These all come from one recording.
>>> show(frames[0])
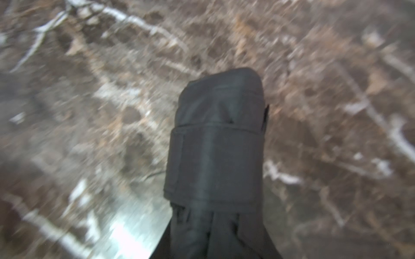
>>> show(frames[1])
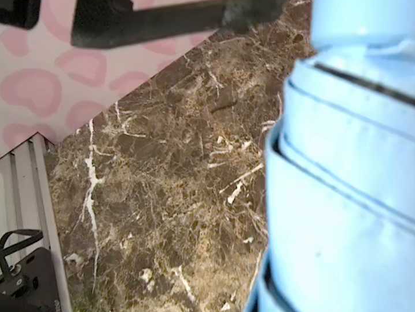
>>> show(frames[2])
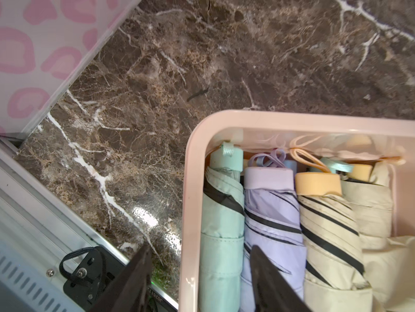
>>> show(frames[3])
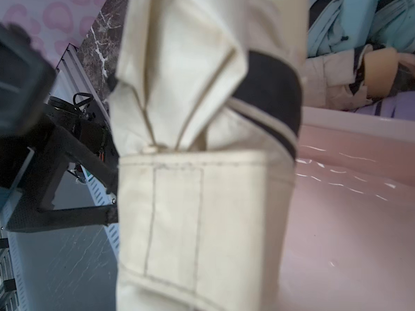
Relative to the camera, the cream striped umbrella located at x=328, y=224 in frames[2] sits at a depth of 0.176 m.
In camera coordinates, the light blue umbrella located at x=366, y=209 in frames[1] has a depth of 0.055 m.
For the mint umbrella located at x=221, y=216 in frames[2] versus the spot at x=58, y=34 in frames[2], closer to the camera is the mint umbrella located at x=221, y=216 in frames[2].
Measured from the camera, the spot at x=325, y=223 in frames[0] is 0.099 m away.
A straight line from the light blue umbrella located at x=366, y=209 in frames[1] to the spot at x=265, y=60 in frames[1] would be 0.503 m long.
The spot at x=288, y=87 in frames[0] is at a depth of 0.114 m.
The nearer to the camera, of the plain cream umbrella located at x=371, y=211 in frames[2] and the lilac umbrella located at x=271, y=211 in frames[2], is the lilac umbrella.
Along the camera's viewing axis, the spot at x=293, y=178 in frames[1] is 0.061 m out.
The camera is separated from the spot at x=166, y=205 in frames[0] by 0.107 m.
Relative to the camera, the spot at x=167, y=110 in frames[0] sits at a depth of 0.118 m.
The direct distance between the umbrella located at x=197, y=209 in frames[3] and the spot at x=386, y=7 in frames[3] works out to 0.296 m.
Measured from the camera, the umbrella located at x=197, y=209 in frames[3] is 0.057 m away.
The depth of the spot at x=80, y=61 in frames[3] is 0.584 m.
